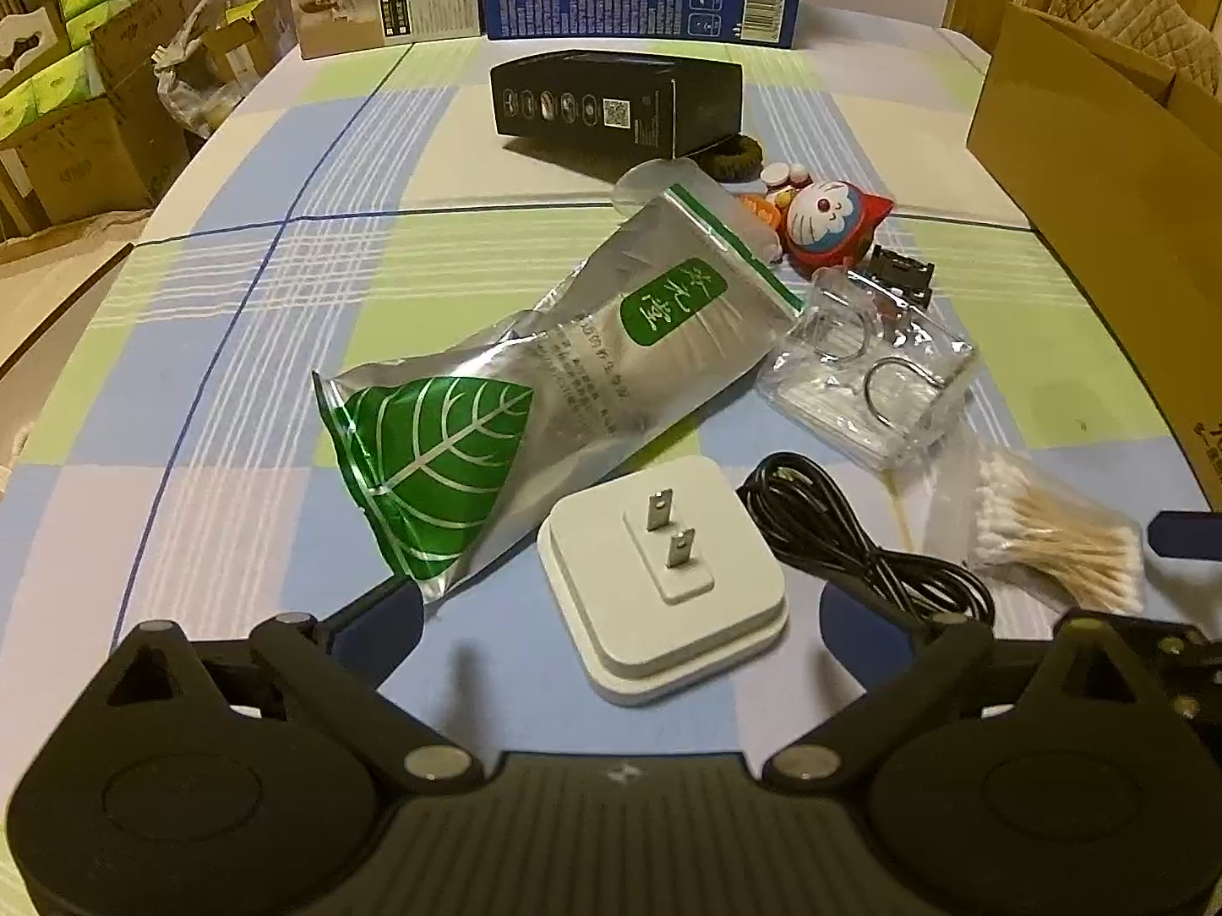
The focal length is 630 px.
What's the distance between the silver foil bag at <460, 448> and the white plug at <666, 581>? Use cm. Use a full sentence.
The distance of the silver foil bag at <460, 448> from the white plug at <666, 581> is about 7 centimeters.
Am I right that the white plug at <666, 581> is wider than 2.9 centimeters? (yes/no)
yes
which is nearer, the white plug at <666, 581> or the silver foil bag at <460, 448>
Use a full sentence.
Between the silver foil bag at <460, 448> and the white plug at <666, 581>, the nearer to the camera turns out to be the white plug.
